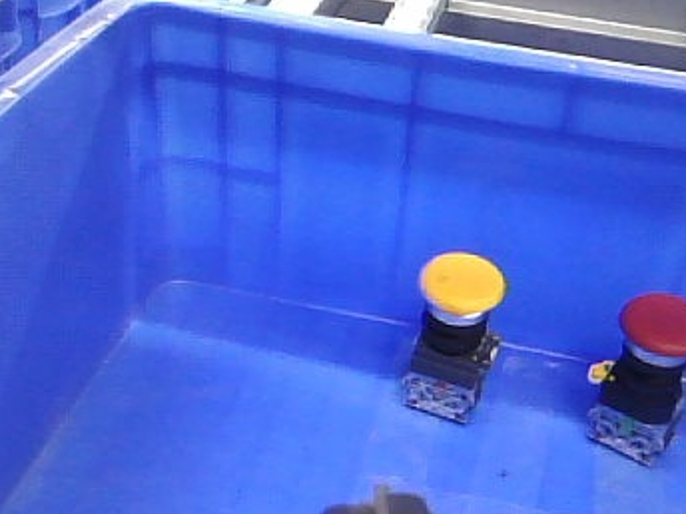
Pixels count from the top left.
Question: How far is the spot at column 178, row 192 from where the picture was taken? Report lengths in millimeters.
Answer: Close to 499 millimeters.

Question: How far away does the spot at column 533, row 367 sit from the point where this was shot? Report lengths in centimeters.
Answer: The depth is 48.7 centimeters.

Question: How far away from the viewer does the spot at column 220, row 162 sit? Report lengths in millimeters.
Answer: 483 millimeters.

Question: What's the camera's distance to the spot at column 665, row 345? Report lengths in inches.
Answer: Somewhere near 15.7 inches.

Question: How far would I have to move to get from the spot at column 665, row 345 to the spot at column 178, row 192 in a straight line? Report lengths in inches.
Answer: Around 9.8 inches, point to point.

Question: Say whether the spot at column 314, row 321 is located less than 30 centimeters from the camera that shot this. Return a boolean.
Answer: false

